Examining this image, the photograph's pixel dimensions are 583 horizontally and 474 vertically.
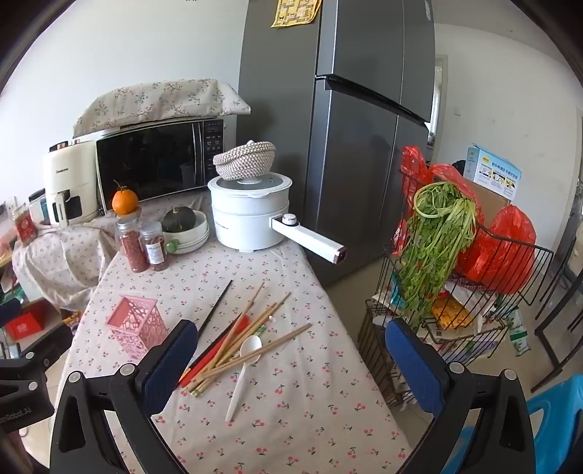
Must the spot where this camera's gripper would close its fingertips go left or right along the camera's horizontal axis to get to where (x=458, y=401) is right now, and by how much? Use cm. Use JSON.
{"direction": "right", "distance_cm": 5.2}

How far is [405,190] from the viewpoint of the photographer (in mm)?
402

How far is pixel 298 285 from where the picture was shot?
51.4 centimetres

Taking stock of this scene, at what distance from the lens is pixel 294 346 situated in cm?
37.2

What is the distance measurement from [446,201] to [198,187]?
73.3 centimetres

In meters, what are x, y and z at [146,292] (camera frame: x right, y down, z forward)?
(-0.343, 0.084, 0.441)

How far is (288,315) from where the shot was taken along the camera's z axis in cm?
43.5

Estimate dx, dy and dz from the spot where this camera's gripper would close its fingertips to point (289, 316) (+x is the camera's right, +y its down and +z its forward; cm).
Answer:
(-0.8, 8.2, 30.3)

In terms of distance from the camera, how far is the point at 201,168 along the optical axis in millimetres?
675

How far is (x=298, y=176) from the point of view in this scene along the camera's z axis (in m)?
0.70

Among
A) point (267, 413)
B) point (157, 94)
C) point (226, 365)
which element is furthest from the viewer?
point (157, 94)

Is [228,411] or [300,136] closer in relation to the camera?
[228,411]

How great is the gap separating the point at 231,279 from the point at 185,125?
510 mm

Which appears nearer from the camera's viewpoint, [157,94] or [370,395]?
[370,395]

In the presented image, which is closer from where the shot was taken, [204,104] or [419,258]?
[419,258]

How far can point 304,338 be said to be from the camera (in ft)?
1.27

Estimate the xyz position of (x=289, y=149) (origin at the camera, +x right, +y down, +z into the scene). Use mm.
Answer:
(-14, -360, 696)

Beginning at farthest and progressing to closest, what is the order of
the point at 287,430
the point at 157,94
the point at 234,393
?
the point at 157,94, the point at 234,393, the point at 287,430

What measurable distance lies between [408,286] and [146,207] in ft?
2.59

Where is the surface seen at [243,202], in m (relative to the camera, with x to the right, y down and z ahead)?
(-0.118, -0.128, 0.516)

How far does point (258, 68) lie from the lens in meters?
0.67

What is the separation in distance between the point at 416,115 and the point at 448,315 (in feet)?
3.24

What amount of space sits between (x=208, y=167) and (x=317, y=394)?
0.73 m

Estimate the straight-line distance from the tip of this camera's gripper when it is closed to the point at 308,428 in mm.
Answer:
230

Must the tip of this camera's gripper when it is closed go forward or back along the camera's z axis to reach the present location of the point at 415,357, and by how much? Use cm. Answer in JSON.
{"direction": "back", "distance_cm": 5.5}

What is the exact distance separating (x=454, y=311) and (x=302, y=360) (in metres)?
0.27

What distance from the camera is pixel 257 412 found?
0.26 metres
